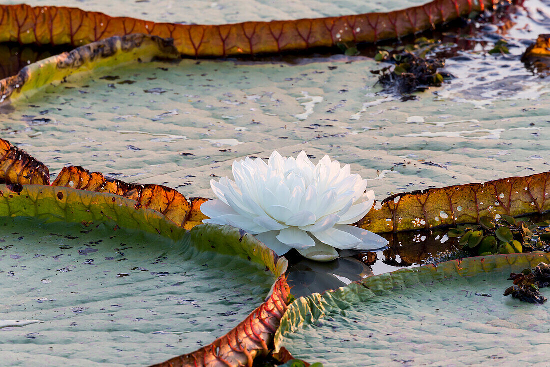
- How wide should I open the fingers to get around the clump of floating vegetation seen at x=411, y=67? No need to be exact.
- 18 cm
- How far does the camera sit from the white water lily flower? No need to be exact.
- 129 cm
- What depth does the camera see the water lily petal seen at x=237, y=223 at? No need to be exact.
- 132 cm
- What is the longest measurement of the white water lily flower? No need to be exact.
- 28 cm
